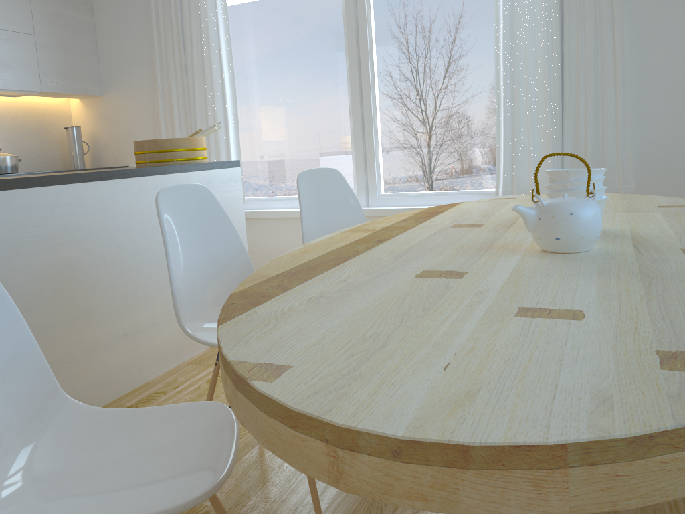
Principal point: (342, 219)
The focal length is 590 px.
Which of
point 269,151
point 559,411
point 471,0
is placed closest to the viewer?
point 559,411

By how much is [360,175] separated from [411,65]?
829mm

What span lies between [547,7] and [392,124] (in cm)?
122

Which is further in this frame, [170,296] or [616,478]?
[170,296]

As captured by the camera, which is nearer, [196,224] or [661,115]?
[196,224]

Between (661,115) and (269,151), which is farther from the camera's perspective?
(269,151)

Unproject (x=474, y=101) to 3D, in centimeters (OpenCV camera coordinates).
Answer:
(86, -77, 387)

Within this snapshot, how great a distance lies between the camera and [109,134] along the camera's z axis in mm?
5044

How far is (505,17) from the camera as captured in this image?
140 inches

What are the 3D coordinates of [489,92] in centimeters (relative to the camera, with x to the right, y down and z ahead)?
(95, -82, 382)

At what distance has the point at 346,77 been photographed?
420cm

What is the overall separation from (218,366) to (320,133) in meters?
2.84

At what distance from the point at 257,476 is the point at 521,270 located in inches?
45.1

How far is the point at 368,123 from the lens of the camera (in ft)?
13.6

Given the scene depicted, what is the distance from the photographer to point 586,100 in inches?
135

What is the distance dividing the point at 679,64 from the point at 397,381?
11.1ft

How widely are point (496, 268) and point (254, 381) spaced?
0.63 metres

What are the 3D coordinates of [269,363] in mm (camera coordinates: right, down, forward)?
(-88, 173, 715)

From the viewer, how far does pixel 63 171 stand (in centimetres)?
440

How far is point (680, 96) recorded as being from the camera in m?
3.32

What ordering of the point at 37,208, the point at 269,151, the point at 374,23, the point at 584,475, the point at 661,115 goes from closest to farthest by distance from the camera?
the point at 584,475 → the point at 37,208 → the point at 661,115 → the point at 374,23 → the point at 269,151

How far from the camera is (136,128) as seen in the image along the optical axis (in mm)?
4918

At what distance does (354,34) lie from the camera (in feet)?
13.5
